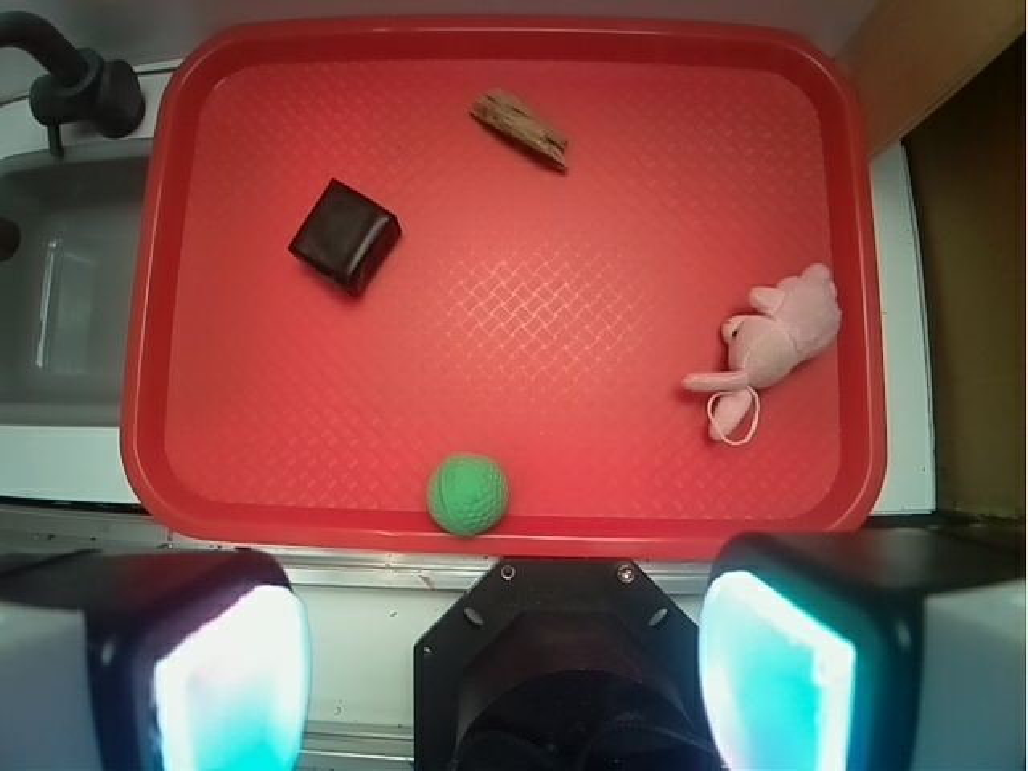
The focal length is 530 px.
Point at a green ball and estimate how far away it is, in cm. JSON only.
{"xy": [468, 493], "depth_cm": 26.2}
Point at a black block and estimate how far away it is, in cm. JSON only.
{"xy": [346, 236], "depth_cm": 28.3}
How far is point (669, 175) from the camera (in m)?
0.31
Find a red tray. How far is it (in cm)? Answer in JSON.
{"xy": [530, 307], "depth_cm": 30.1}
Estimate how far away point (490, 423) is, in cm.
29.5
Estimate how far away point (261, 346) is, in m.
0.30
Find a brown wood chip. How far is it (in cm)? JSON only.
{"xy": [518, 130], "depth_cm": 30.1}
